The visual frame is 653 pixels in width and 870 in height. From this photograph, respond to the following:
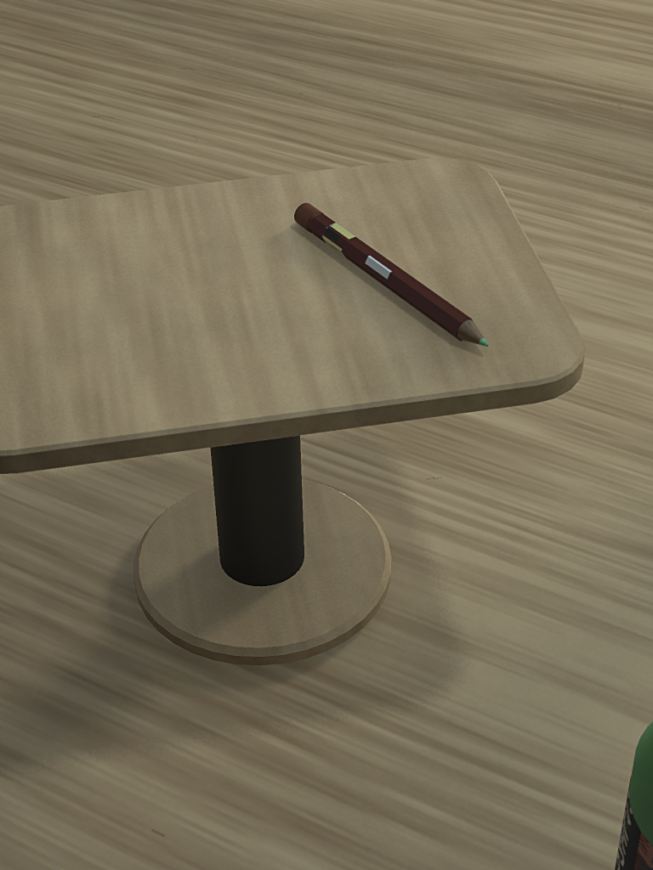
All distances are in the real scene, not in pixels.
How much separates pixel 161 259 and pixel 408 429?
15.4 cm

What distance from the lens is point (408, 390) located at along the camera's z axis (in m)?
0.408

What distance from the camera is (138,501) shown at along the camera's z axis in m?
0.552

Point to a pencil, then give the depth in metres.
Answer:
(388, 274), 0.440 metres

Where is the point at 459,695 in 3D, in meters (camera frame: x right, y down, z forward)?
(0.041, 0.081, 0.479)

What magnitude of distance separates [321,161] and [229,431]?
0.364 meters

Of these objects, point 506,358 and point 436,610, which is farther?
point 436,610

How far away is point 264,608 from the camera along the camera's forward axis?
1.635 feet

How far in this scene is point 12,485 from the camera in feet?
1.836

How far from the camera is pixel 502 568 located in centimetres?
52.2

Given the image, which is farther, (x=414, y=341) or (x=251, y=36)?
(x=251, y=36)

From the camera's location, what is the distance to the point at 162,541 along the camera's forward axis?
0.524 m

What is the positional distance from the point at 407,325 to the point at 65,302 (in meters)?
0.099

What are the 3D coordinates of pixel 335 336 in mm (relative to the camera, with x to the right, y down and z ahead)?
(2, -27, 428)

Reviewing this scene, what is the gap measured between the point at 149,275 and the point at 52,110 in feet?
1.190

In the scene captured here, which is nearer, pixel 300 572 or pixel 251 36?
pixel 300 572

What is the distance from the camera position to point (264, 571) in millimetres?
502

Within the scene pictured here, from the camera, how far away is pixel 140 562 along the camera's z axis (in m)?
0.516
